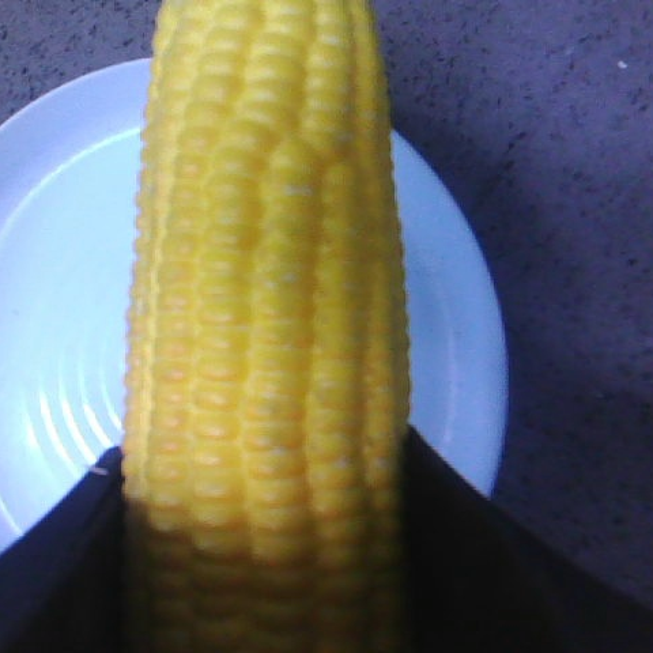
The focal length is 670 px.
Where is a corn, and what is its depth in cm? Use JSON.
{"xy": [268, 381], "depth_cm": 8.7}
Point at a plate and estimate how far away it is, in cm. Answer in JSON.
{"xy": [6, 343], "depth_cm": 21.7}
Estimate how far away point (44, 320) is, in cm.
21.6
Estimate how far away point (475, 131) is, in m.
0.206
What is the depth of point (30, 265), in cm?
21.7
